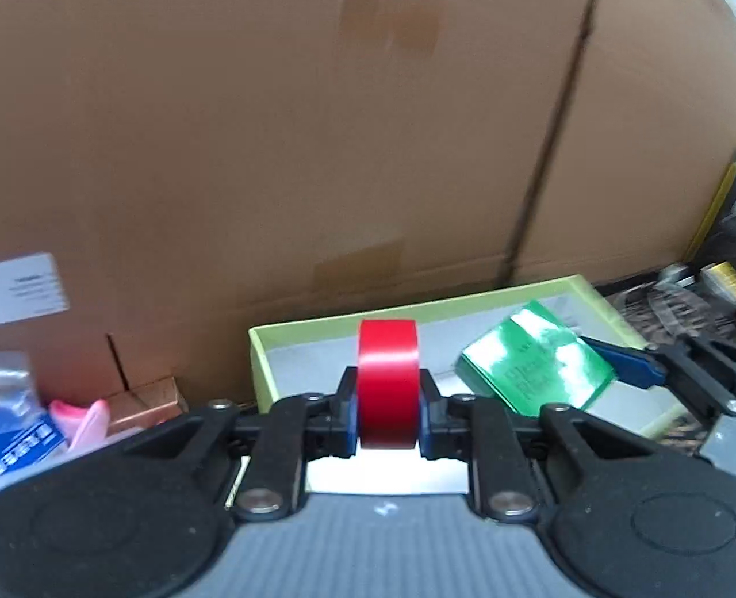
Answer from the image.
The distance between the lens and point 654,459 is 64 mm.
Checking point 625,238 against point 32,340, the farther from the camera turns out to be point 625,238.
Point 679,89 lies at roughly 334 mm from the camera.
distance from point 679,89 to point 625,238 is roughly 197 mm
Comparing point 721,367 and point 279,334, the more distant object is point 279,334.
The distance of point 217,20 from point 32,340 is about 215 mm.
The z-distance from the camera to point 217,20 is 160 mm.
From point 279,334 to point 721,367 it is 253 mm.
